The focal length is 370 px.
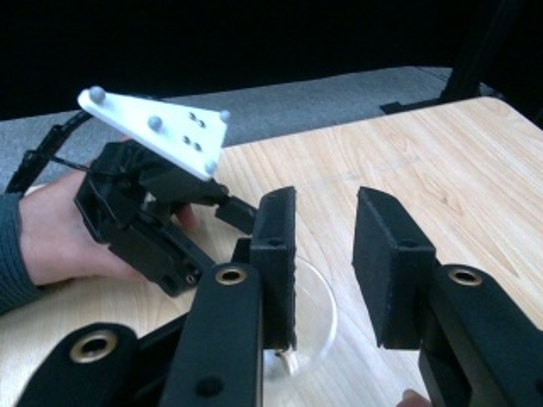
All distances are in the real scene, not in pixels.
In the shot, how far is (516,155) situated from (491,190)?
82 mm

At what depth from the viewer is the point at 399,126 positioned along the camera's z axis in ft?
1.448

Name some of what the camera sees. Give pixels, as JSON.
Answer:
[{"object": "cup", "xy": [313, 316]}]

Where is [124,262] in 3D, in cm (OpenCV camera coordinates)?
(-9.0, 3.6, 23.1)

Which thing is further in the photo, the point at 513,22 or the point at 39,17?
the point at 513,22

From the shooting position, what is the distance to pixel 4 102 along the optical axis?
3.856 feet

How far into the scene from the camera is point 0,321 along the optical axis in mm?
266

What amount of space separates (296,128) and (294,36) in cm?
30.9

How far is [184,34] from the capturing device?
1.154 m

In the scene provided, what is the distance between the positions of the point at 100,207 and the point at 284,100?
127.4cm

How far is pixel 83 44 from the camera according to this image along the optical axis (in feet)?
3.624

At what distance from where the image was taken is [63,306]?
0.904ft

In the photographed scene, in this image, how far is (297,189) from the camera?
0.365m

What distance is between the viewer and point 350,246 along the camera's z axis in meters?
0.321

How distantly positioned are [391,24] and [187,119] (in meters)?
1.354

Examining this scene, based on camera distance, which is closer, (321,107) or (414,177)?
(414,177)

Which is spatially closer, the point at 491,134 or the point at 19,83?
the point at 491,134

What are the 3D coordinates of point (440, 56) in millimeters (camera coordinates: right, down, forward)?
(699, -608, 1485)
